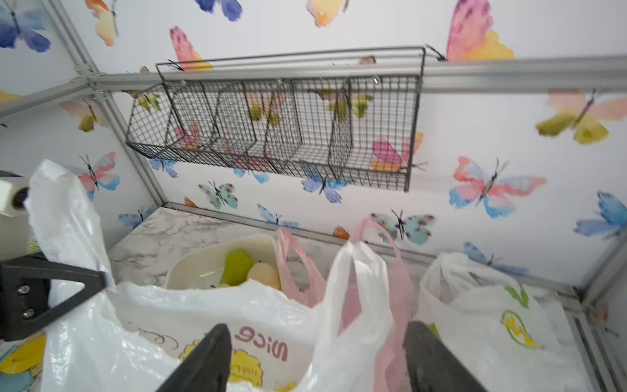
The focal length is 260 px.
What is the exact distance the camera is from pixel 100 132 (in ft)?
2.41

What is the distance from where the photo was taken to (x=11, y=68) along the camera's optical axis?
56.2 centimetres

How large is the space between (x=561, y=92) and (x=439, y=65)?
0.580 feet

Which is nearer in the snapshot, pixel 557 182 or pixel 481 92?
pixel 481 92

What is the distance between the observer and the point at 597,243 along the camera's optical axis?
1.554 feet

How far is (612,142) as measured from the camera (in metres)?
0.38

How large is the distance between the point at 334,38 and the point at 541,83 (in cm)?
31.1

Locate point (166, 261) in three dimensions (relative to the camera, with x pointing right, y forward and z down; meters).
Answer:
(-0.401, 0.693, 0.165)

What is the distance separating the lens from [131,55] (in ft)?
2.00

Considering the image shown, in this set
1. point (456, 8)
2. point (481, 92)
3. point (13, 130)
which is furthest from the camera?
point (13, 130)

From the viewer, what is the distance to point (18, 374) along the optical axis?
498 mm

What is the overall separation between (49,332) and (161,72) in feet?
1.81

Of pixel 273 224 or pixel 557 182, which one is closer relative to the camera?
pixel 557 182

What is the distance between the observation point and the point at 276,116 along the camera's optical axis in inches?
21.83

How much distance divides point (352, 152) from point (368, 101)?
0.10 metres

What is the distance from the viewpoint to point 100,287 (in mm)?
229

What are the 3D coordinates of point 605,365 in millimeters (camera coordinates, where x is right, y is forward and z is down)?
(479, 424, 259)
